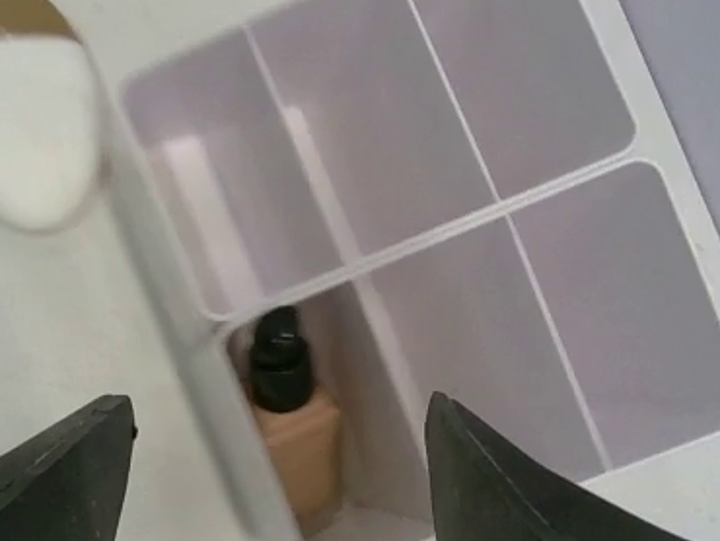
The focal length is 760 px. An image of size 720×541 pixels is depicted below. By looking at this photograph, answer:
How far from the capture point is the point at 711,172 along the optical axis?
0.457 m

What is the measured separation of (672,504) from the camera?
403 millimetres

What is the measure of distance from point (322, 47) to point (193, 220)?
3.85 inches

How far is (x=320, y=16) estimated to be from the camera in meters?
0.284

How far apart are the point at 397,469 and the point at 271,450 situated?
0.150 ft

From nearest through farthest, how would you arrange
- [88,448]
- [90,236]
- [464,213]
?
[88,448] < [464,213] < [90,236]

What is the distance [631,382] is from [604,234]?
5.7cm

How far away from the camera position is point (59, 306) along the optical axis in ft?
1.043

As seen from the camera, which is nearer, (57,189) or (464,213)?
(464,213)

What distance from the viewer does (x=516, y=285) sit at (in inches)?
10.80

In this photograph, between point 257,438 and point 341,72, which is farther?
point 341,72

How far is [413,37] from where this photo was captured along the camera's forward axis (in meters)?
0.283

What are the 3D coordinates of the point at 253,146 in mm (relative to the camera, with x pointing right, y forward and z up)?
(-46, 334, 53)

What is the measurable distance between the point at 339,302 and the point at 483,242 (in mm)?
56

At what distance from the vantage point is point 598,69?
0.903 ft

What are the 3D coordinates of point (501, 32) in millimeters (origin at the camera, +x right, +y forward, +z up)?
(52, 293, 88)

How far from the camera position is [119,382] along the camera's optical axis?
1.046 ft
